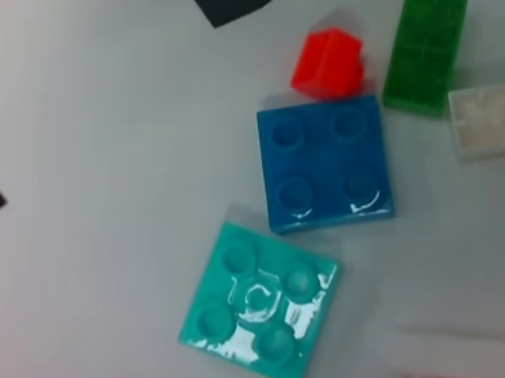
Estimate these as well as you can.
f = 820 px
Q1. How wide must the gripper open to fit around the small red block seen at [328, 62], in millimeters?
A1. ~18 millimeters

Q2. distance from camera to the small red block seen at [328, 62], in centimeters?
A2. ~20.6 centimeters

